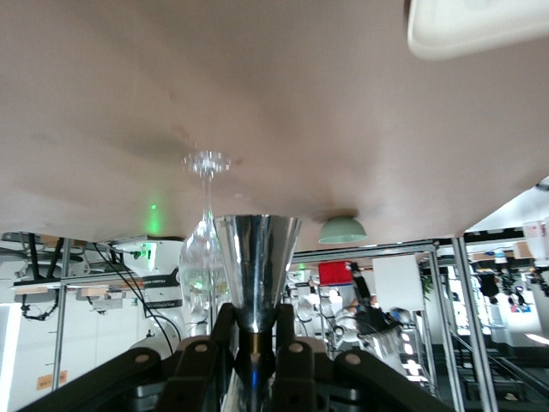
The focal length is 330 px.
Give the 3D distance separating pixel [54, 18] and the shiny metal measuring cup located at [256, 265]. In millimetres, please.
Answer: 219mm.
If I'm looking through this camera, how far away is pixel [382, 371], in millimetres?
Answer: 103mm.
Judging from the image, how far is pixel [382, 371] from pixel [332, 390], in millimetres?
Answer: 18mm.
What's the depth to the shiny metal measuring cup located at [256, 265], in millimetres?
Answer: 140mm.
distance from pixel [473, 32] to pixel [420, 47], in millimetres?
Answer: 41mm.
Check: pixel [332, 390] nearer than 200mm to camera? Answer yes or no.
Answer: Yes.
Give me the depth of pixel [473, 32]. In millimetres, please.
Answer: 254mm.
